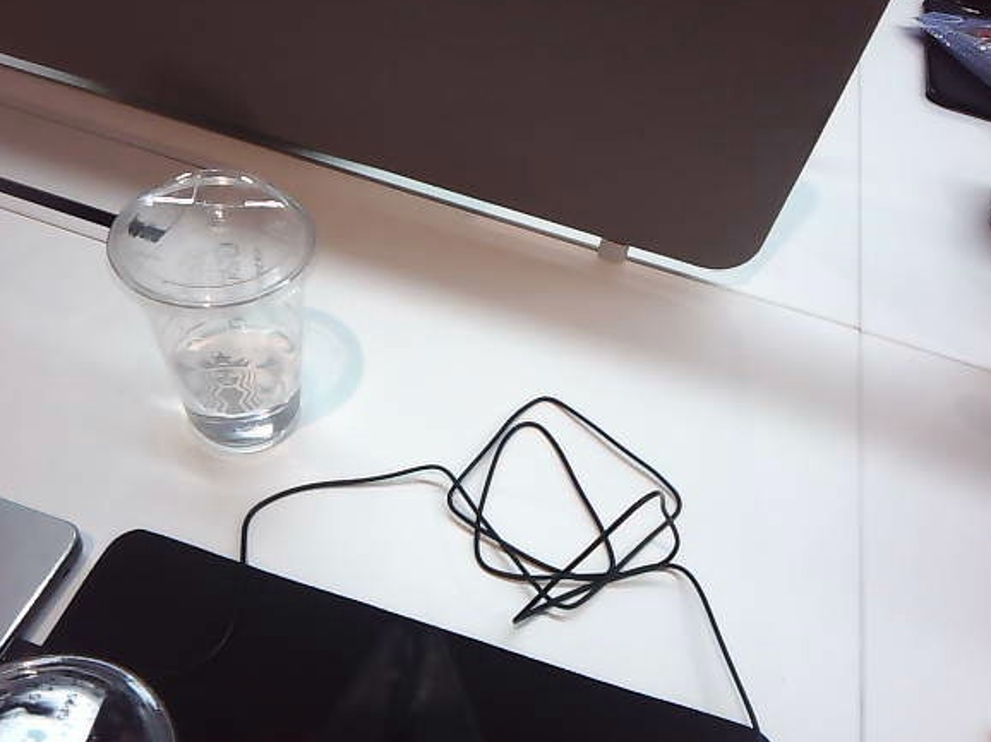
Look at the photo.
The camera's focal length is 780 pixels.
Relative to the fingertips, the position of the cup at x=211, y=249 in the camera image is higher.
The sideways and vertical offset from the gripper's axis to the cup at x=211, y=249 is 13.2 centimetres to the left and 7.1 centimetres down.
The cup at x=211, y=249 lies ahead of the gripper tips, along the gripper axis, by 28.6 centimetres.
